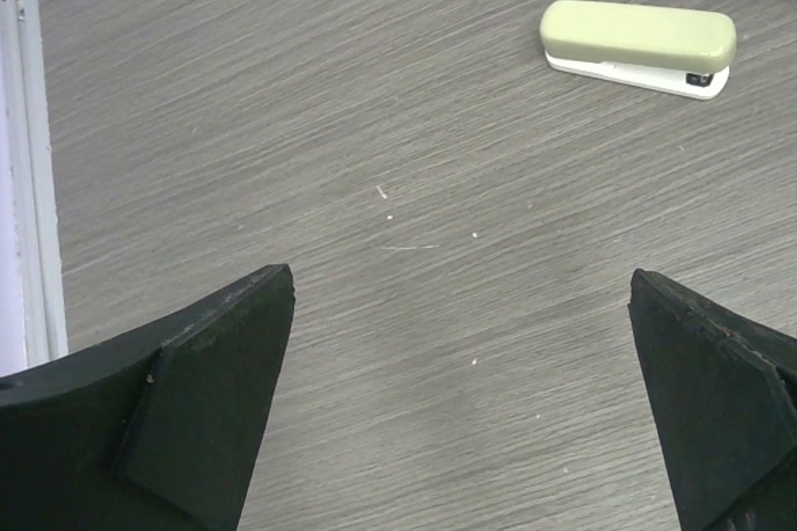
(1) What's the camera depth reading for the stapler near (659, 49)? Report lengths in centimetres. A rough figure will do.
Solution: 30
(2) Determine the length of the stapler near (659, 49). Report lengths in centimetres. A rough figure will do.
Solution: 10
